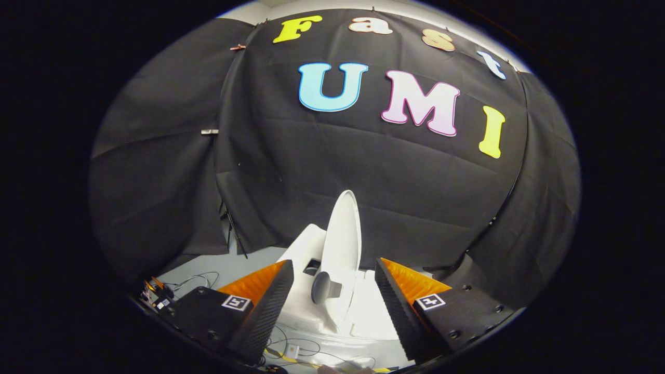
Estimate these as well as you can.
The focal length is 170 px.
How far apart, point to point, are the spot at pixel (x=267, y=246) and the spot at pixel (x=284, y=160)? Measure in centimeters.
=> 78.4 centimeters.
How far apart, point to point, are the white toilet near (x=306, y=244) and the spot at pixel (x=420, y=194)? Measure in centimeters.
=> 57.0 centimeters.
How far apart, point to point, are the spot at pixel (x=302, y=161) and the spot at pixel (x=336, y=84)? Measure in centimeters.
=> 45.2 centimeters.
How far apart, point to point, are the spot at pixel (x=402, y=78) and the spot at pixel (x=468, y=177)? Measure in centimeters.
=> 61.0 centimeters.
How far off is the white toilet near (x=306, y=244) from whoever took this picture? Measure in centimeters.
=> 48.0 centimeters.
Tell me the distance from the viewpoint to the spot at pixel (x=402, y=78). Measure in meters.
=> 0.536 meters.
